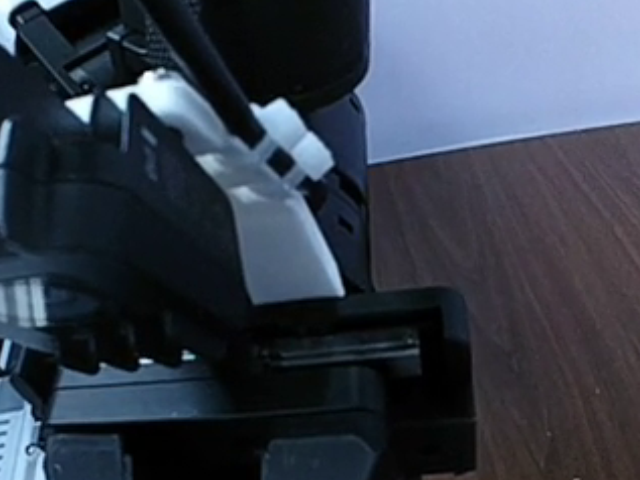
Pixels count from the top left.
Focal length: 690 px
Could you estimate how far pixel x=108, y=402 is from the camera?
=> 12.7 centimetres
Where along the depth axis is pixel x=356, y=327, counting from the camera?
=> 13.4 centimetres
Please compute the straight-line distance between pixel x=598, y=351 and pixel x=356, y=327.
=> 37.9 centimetres
